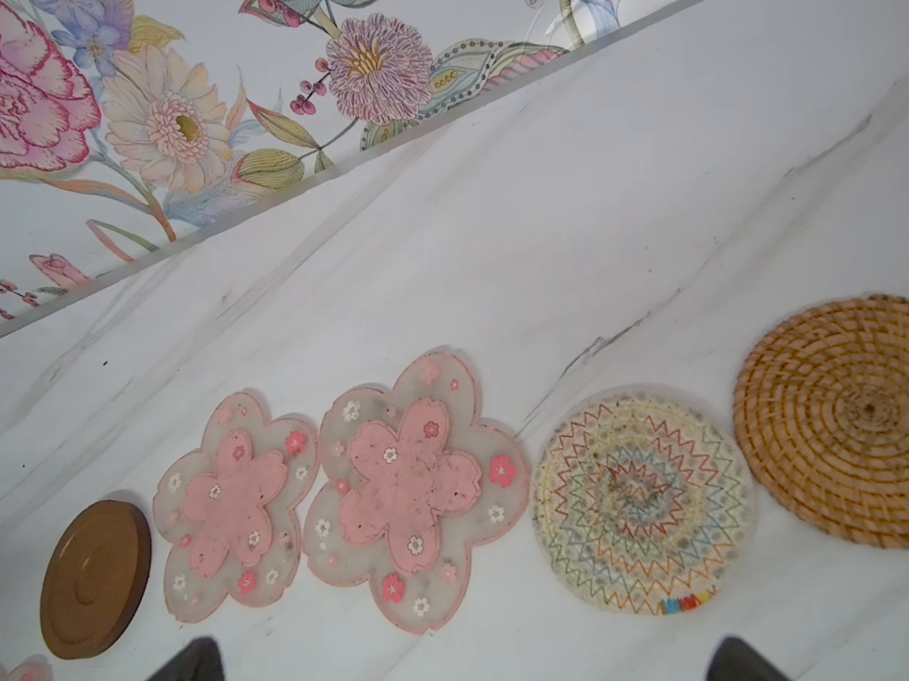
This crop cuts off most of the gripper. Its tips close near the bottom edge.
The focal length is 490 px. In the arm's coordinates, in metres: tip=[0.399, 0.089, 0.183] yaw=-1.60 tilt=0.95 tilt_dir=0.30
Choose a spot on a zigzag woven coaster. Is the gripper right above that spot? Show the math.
Zigzag woven coaster: at (645, 502)
Spot straight below the gripper: (600, 636)
Gap right in the image ~ 0.029 m
Gap up in the image ~ 0.057 m
Image right, in the arm's axes = (cos(yaw), sin(yaw)) = (cos(-1.60), sin(-1.60)) = (-0.029, -1.000)
Image up, in the arm's axes = (-sin(yaw), cos(yaw)) = (1.000, -0.029)
Move = gap right * image right + gap up * image up = 0.029 * (-0.029, -1.000) + 0.057 * (1.000, -0.029) = (0.056, -0.031) m
Target = tip + move = (0.399, 0.089) + (0.056, -0.031) = (0.455, 0.058) m
Length of the move = sqrt(0.056**2 + (-0.031)**2) = 0.064 m
Lined up (within 0.02 m)? 0.064 >= 0.02, so no
